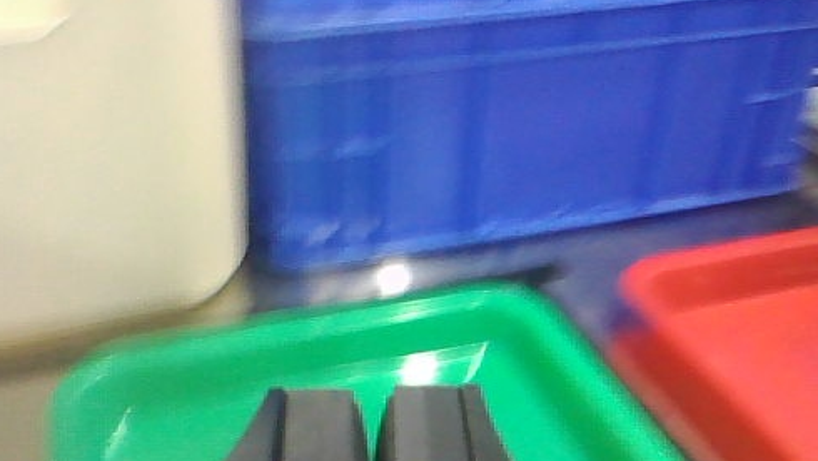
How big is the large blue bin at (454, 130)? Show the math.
True span ≈ 38.6 cm
Edges: (251, 149), (799, 98)
Span in pixels = √((799 - 251)² + (149 - 98)²) = 550 px
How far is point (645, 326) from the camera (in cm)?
48.8
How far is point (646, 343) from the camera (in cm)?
47.2
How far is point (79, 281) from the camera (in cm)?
45.8
